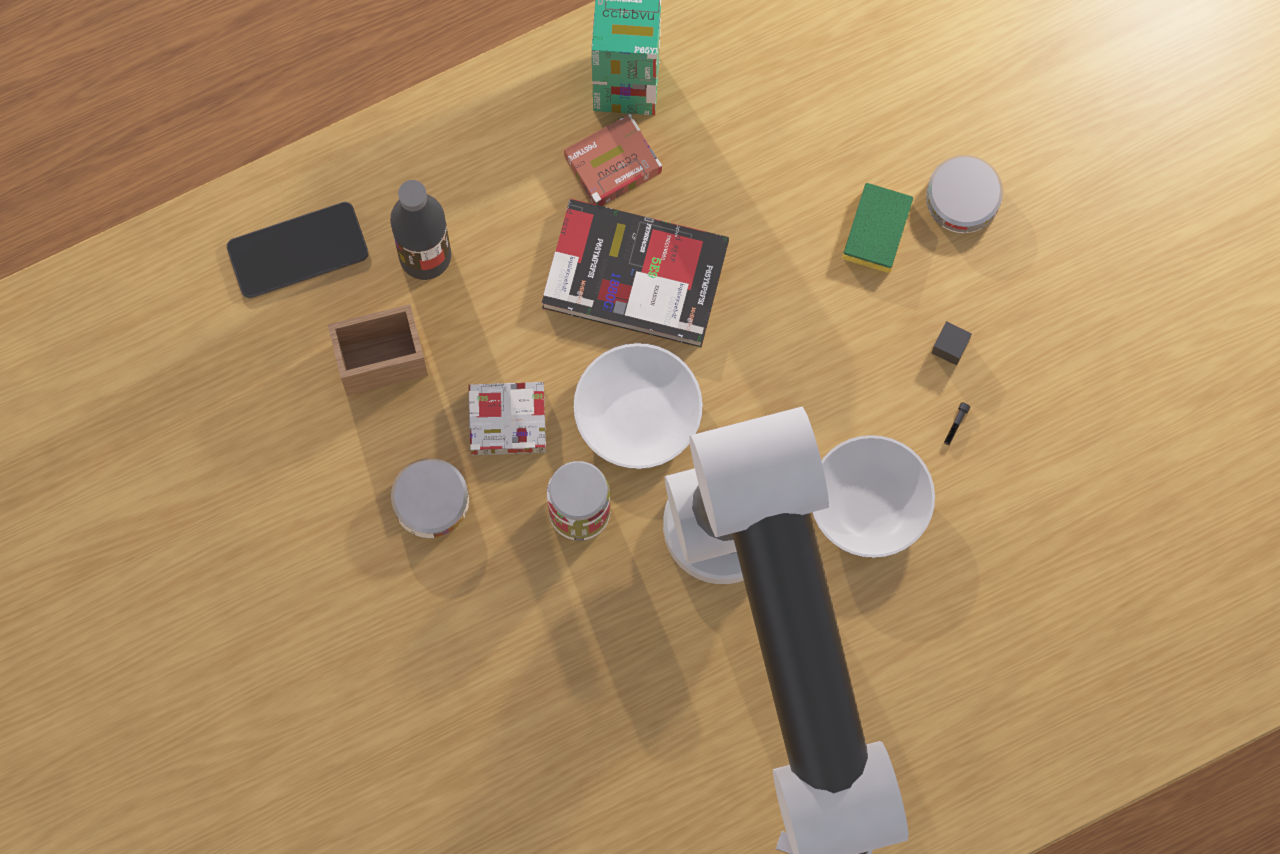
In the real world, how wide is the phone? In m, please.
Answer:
about 0.07m
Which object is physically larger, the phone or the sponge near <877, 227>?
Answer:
the phone
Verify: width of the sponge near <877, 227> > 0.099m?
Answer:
nope
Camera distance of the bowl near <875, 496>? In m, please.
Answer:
about 3.72m
